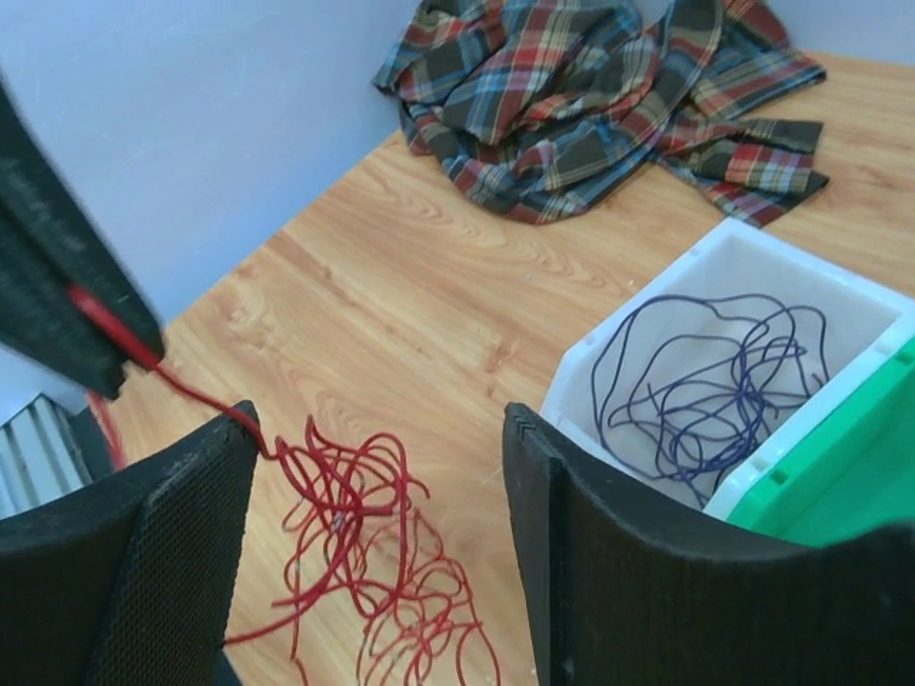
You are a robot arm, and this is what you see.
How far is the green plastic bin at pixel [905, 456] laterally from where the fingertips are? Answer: right 28.4 cm
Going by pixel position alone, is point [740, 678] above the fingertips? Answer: no
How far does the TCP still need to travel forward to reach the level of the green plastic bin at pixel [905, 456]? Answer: about 8.9 cm
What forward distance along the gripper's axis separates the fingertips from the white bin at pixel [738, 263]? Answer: about 20.0 cm
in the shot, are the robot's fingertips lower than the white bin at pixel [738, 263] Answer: yes
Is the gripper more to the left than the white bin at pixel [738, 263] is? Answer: yes
